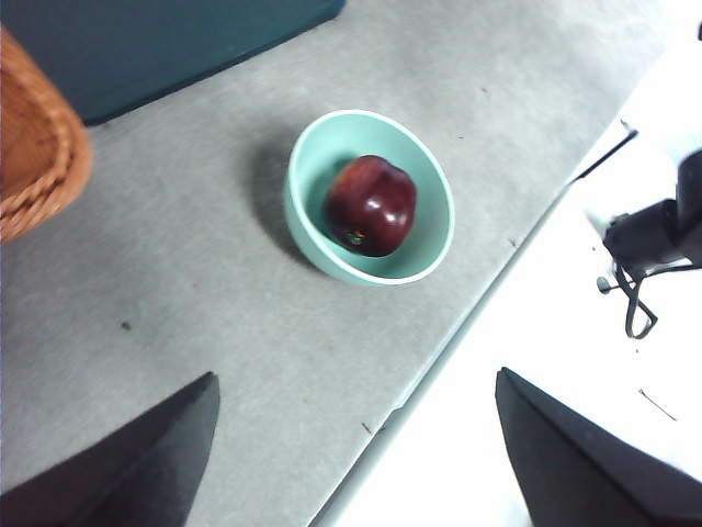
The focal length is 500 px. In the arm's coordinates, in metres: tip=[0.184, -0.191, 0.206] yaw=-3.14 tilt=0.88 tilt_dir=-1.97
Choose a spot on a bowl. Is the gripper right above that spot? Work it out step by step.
Bowl: at (430, 235)
Spot straight below the gripper: (218, 444)
Error right in the picture ≈ 0.121 m
Error up in the picture ≈ 0.137 m
Picture right, in the arm's axes = (cos(yaw), sin(yaw)) = (cos(-3.14), sin(-3.14)) = (-1.000, -0.002)
Picture up, in the arm's axes = (-sin(yaw), cos(yaw)) = (0.002, -1.000)
Move = error right × picture right + error up × picture up = 0.121 × (-1.000, -0.002) + 0.137 × (0.002, -1.000) = (-0.121, -0.137) m
New position = tip + move = (0.184, -0.191) + (-0.121, -0.137) = (0.063, -0.328) m
Distance to move = √((-0.121)² + (-0.137)²) = 0.183 m
Lined up (within 0.02 m)? 0.183 ≥ 0.02, so no
